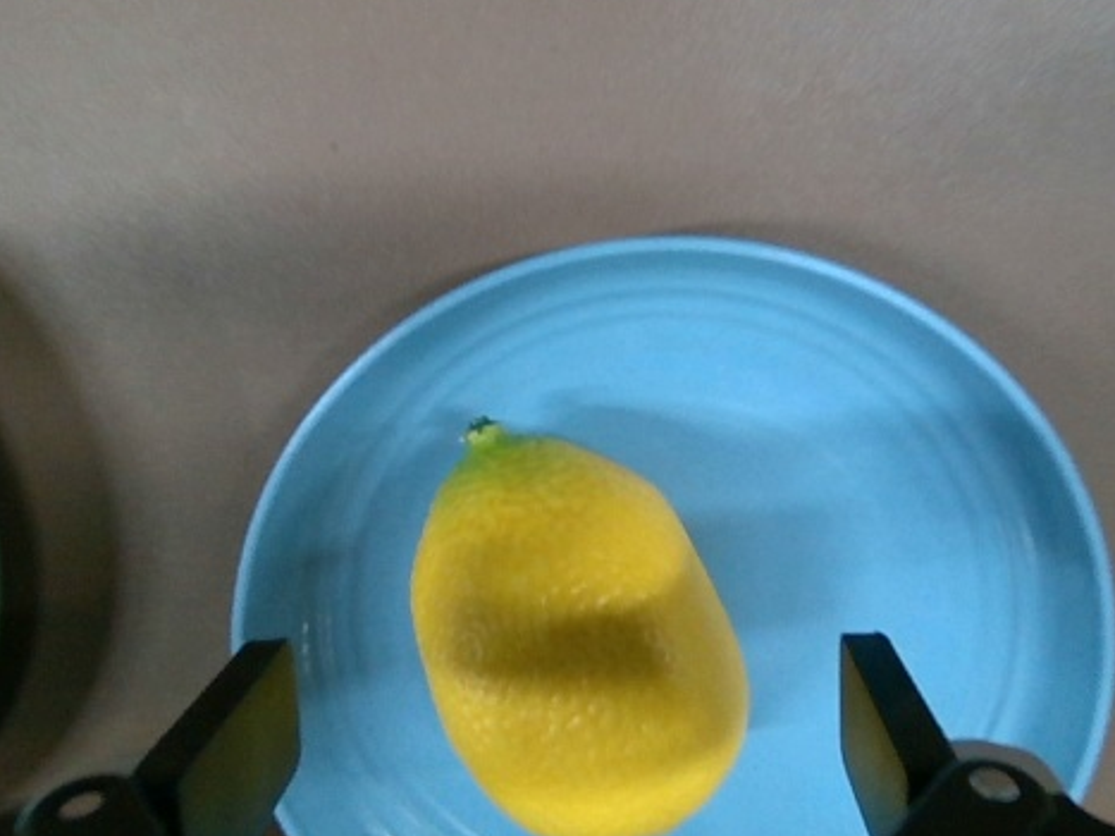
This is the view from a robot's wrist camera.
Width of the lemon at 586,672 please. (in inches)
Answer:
~2.3 in
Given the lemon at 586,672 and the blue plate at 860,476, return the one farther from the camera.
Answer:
the blue plate
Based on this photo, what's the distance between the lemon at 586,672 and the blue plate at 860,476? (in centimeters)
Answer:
~8.1 cm
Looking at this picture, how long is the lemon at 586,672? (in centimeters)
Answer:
~8.7 cm
